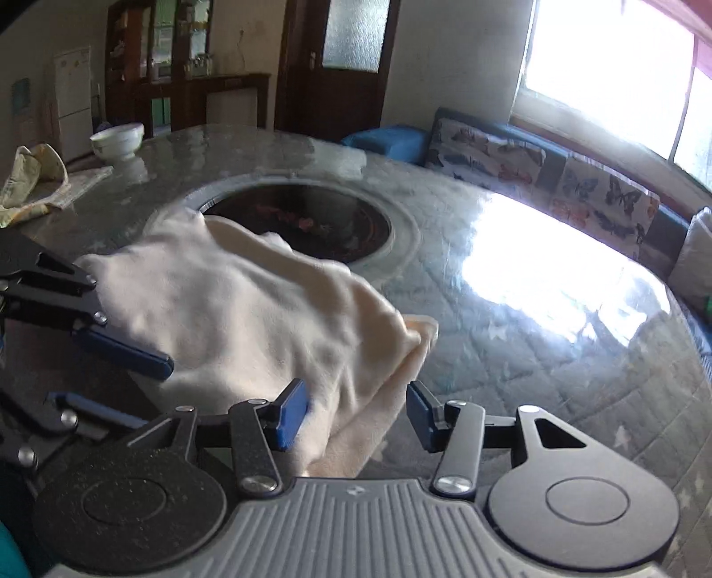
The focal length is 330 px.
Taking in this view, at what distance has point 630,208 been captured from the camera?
4.063 ft

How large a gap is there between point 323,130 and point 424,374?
2484 mm

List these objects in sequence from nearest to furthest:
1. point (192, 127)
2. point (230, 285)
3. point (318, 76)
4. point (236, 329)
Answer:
1. point (236, 329)
2. point (230, 285)
3. point (192, 127)
4. point (318, 76)

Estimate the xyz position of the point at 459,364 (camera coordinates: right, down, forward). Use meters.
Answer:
(0.074, 0.041, 0.227)

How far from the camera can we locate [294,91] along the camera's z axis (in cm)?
214.1

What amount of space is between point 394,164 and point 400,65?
1608 millimetres

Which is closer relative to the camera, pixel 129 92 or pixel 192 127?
pixel 192 127

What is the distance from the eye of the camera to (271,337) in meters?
0.195

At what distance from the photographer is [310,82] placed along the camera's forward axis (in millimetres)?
2098

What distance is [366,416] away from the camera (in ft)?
0.572

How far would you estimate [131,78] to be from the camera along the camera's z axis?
8.575ft

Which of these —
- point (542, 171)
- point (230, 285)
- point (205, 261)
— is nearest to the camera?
point (230, 285)

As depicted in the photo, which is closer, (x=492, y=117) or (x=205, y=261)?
(x=205, y=261)

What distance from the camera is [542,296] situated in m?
0.314

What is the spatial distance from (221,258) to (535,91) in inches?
104.97

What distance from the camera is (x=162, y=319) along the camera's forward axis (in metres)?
0.194

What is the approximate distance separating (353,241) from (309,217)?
7.1 centimetres

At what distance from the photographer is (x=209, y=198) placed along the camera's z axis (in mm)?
392

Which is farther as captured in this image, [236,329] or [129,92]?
[129,92]

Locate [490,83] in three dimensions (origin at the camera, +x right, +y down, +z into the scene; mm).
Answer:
(774, -1294, 1468)

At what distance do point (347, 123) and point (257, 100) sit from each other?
74.5cm

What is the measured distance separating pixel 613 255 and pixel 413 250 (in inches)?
16.47

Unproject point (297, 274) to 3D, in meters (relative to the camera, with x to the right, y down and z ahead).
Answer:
(-0.045, -0.026, 0.247)
